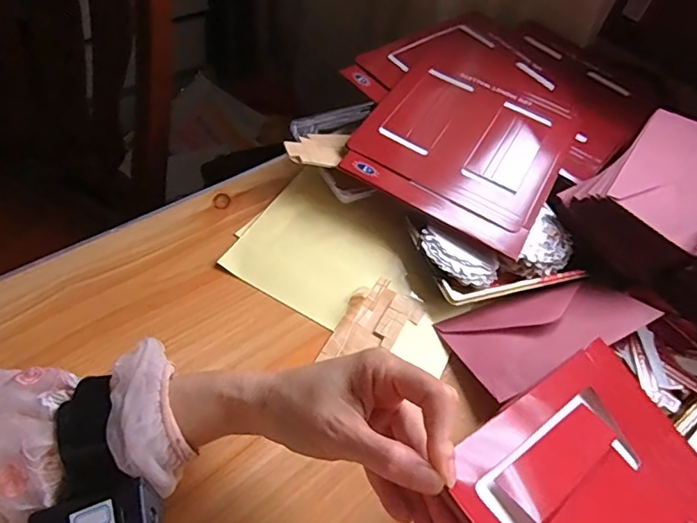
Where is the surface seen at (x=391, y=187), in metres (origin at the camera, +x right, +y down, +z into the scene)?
(0.042, -0.075, 0.531)

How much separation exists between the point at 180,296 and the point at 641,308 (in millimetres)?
410

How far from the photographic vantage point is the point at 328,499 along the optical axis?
1.224ft

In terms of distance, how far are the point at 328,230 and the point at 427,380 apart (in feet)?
0.87

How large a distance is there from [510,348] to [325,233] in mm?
202

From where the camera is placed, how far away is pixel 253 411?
12.27 inches

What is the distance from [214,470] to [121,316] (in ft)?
0.50

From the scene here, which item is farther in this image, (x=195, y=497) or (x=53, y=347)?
(x=53, y=347)

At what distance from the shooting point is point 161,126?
0.75m

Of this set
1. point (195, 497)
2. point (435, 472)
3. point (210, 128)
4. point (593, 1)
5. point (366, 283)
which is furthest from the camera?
point (210, 128)

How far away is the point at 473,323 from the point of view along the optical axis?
48.1 centimetres

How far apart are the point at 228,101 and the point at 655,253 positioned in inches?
39.66

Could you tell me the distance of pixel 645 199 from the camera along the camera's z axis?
50.9 centimetres

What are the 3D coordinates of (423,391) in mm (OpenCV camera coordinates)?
(40, 70, 287)

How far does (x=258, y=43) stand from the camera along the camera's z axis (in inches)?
48.04

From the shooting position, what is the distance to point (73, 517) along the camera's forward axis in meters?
0.28

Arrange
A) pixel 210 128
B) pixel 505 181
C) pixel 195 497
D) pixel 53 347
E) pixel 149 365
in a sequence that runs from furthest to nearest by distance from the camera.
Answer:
pixel 210 128 > pixel 505 181 > pixel 53 347 > pixel 195 497 > pixel 149 365

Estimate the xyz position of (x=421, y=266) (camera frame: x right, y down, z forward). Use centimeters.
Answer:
(7.0, 0.4, 51.2)

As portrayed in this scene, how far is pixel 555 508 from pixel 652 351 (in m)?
0.26

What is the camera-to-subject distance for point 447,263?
49.2 centimetres

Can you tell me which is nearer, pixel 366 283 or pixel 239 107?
pixel 366 283

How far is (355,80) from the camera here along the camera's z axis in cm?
62.3

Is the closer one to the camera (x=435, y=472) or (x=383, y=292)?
(x=435, y=472)
